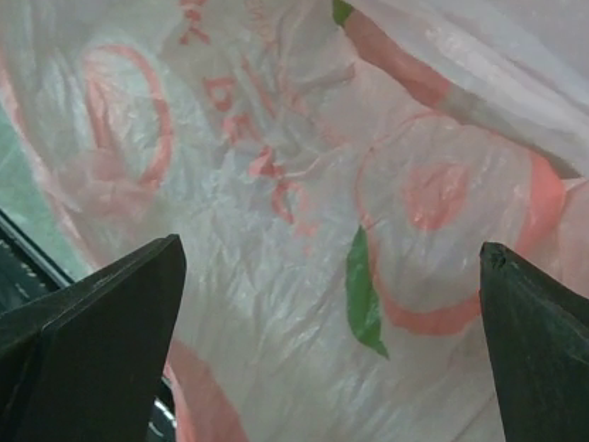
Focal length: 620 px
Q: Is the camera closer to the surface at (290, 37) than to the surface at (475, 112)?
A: no
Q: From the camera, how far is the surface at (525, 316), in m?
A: 0.106
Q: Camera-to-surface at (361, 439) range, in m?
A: 0.204
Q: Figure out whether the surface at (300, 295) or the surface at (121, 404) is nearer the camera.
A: surface at (121, 404)
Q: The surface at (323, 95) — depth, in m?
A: 0.235
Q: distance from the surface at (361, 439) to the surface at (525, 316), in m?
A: 0.113
